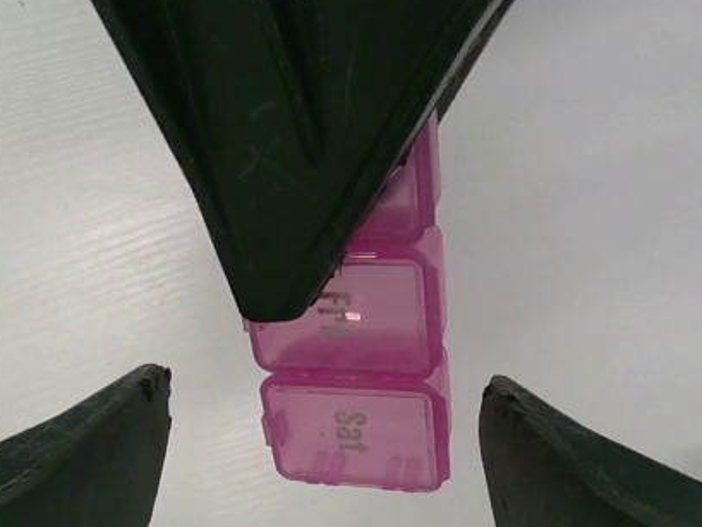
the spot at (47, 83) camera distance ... 29.1 cm
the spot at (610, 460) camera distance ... 9.3 cm
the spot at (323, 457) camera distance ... 14.0 cm
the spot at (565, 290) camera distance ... 33.3 cm
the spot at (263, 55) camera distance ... 10.1 cm
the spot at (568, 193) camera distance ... 32.8 cm
